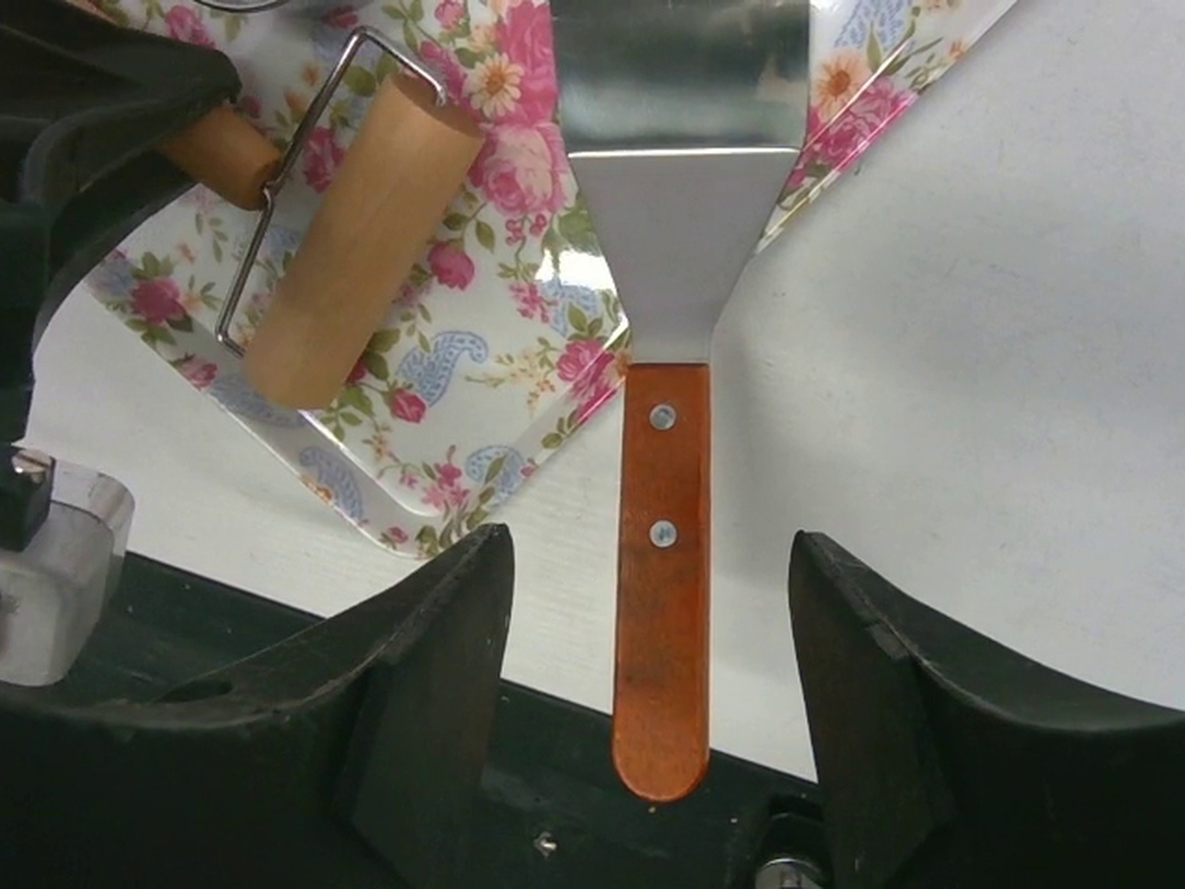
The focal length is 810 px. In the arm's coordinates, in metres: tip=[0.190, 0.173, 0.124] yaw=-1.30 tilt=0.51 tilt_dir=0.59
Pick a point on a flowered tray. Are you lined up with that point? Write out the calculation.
Flowered tray: at (487, 371)
Going straight down, the gripper lands at: (698, 411)
Gap right in the image ≈ -0.077 m
Gap up in the image ≈ -0.008 m, after correcting for the viewing angle (in raw pixels, the point is above the landing spot)
Image right, in the arm's axes = (cos(yaw), sin(yaw)) = (cos(-1.30), sin(-1.30)) = (0.267, -0.964)
Image up, in the arm's axes = (-sin(yaw), cos(yaw)) = (0.964, 0.267)
Move = gap right × image right + gap up × image up = -0.077 × (0.267, -0.964) + (-0.008) × (0.964, 0.267) = (-0.028, 0.072) m
New position = tip + move = (0.190, 0.173) + (-0.028, 0.072) = (0.162, 0.245) m
Distance to move = √((-0.028)² + 0.072²) = 0.077 m
Lined up (within 0.02 m)? 0.077 ≥ 0.02, so no
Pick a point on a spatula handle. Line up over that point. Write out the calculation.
Spatula handle: at (661, 569)
Going straight down, the gripper lands at: (698, 411)
Gap right in the image ≈ -0.007 m
Gap up in the image ≈ -0.040 m
Image right, in the arm's axes = (cos(yaw), sin(yaw)) = (cos(-1.30), sin(-1.30)) = (0.267, -0.964)
Image up, in the arm's axes = (-sin(yaw), cos(yaw)) = (0.964, 0.267)
Move = gap right × image right + gap up × image up = -0.007 × (0.267, -0.964) + (-0.040) × (0.964, 0.267) = (-0.040, -0.004) m
New position = tip + move = (0.190, 0.173) + (-0.040, -0.004) = (0.150, 0.169) m
Distance to move = √((-0.040)² + (-0.004)²) = 0.040 m
Already lined up (within 0.02 m)? 0.040 ≥ 0.02, so no
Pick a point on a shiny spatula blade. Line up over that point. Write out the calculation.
Shiny spatula blade: at (678, 69)
Going straight down, the gripper lands at: (698, 411)
Gap right in the image ≈ -0.013 m
Gap up in the image ≈ 0.085 m
Image right, in the arm's axes = (cos(yaw), sin(yaw)) = (cos(-1.30), sin(-1.30)) = (0.267, -0.964)
Image up, in the arm's axes = (-sin(yaw), cos(yaw)) = (0.964, 0.267)
Move = gap right × image right + gap up × image up = -0.013 × (0.267, -0.964) + 0.085 × (0.964, 0.267) = (0.078, 0.035) m
New position = tip + move = (0.190, 0.173) + (0.078, 0.035) = (0.268, 0.208) m
Distance to move = √(0.078² + 0.035²) = 0.085 m
Already lined up (within 0.02 m)? 0.085 ≥ 0.02, so no
